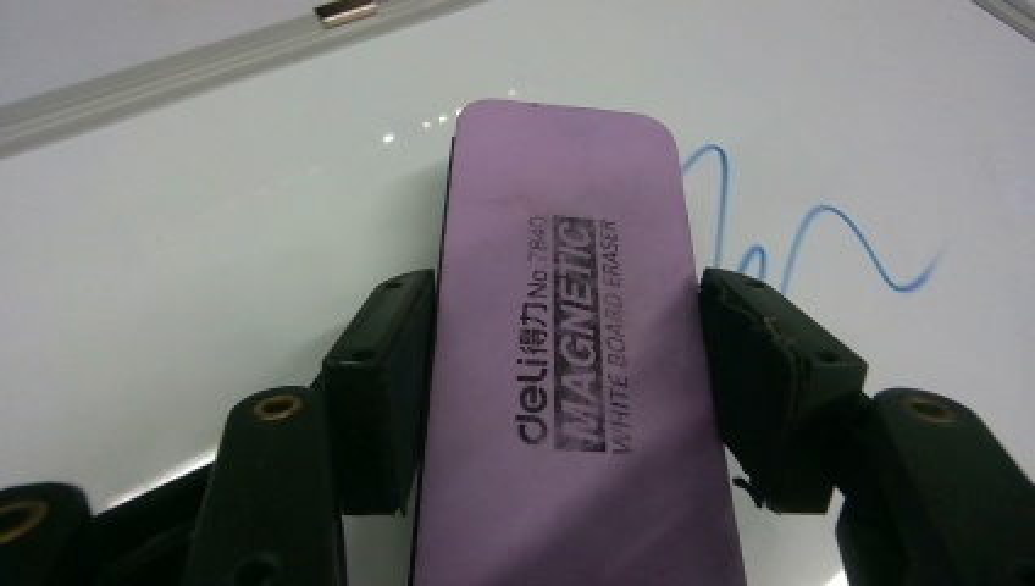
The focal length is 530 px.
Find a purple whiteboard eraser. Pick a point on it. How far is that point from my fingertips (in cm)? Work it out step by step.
Where the fingertips would meet: at (565, 323), depth ≈ 11.2 cm
Purple whiteboard eraser: at (577, 482), depth ≈ 7.7 cm
Forward = object depth − fingertip depth = 7.7 − 11.2 = -3.5 cm
Right of the fingertips ≈ -0.2 cm
Down from the fingertips ≈ 2.1 cm
Total distance = √(forward² + right² + down²) = √((-3.5)² + (-0.2)² + 2.1²) = 4.1 cm
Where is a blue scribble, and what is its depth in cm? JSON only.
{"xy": [755, 255], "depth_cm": 14.4}
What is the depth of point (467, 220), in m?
0.094
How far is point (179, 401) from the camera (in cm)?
11.2
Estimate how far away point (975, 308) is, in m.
0.143
